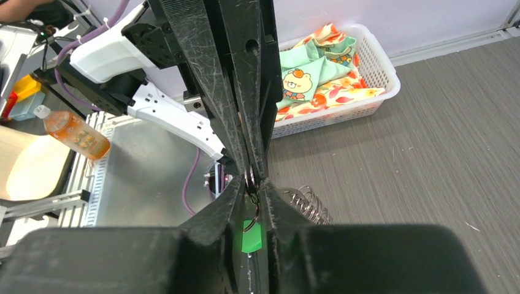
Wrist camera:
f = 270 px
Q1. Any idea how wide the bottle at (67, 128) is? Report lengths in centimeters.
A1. Close to 7.7 cm.

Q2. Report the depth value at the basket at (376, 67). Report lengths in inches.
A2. It's roughly 24.6 in from the lens.

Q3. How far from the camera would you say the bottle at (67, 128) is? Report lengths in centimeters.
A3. Around 67.5 cm.

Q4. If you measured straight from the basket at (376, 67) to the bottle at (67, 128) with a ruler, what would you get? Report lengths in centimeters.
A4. I'd say 78.3 cm.

